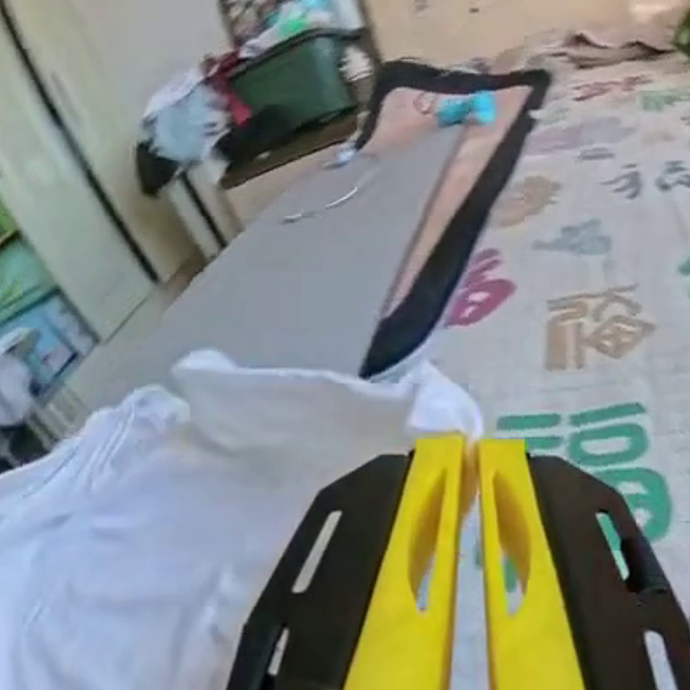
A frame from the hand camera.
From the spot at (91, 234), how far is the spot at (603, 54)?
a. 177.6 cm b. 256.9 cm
b
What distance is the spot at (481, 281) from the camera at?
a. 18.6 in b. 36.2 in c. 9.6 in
a
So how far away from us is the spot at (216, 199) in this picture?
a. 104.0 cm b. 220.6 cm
b
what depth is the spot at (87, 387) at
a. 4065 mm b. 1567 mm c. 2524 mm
c
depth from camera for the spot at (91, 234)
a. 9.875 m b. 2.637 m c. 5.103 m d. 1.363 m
b
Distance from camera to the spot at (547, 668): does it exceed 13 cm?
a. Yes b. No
b
